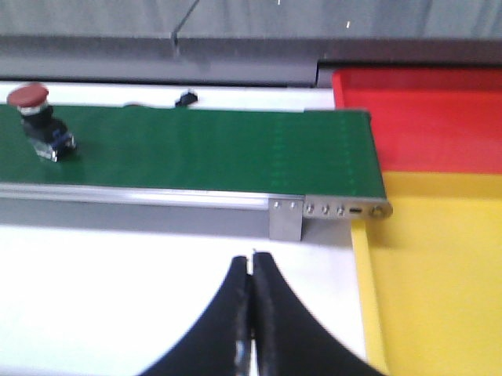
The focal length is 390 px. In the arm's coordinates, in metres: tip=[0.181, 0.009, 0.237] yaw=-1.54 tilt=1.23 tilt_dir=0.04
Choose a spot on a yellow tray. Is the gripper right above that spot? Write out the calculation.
Yellow tray: pixel (440, 274)
Where the gripper would land: below the image
Gap right in the image ≈ 0.167 m
Gap up in the image ≈ 0.157 m
Image right, in the arm's axes = (cos(yaw), sin(yaw)) = (cos(-1.54), sin(-1.54)) = (0.031, -1.000)
Image up, in the arm's axes = (-sin(yaw), cos(yaw)) = (1.000, 0.031)
Move = gap right × image right + gap up × image up = 0.167 × (0.031, -1.000) + 0.157 × (1.000, 0.031) = (0.162, -0.162) m
Target = tip + move = (0.181, 0.009) + (0.162, -0.162) = (0.343, -0.153) m
Length of the move = √(0.162² + (-0.162)²) = 0.229 m
Lined up (within 0.02 m)? 0.229 ≥ 0.02, so no
